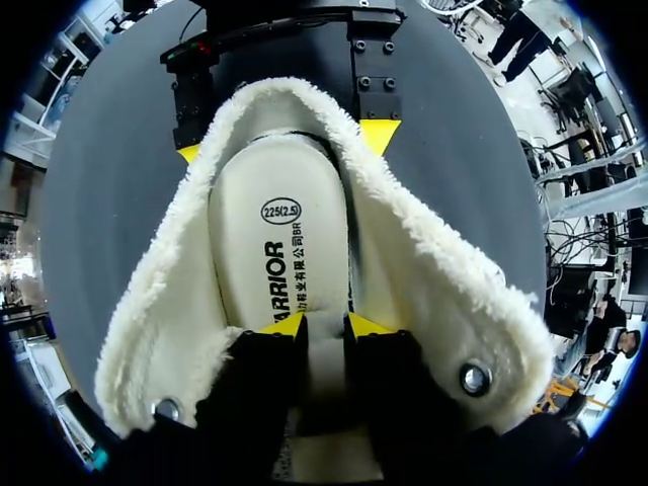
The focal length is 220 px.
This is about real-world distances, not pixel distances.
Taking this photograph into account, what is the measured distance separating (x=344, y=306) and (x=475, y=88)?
0.234 meters

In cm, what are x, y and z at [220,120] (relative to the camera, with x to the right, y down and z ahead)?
(-4.4, -4.9, 7.2)

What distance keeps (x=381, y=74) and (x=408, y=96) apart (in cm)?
6.6

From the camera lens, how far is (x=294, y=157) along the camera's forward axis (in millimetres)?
83

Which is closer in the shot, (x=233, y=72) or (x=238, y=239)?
(x=238, y=239)

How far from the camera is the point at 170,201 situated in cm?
11.2

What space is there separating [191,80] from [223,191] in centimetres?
7.2

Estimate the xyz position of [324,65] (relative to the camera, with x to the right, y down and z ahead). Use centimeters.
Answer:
(-0.1, -13.1, 12.3)

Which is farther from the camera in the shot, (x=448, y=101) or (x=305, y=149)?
(x=448, y=101)

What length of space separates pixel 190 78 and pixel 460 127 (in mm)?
188

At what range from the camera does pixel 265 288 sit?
3.49 inches

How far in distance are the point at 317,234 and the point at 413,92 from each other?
138 mm

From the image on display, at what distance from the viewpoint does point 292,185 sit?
0.275 ft

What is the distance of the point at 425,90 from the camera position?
129 mm

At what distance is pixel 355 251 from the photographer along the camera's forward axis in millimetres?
93

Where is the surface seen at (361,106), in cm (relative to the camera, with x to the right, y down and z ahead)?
(1.7, -6.1, 8.5)

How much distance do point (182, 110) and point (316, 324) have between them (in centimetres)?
13.2

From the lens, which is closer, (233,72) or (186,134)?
(186,134)

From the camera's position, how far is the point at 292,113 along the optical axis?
0.085 metres

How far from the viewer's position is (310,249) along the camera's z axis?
0.088 m

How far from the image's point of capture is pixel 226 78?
11.8 cm
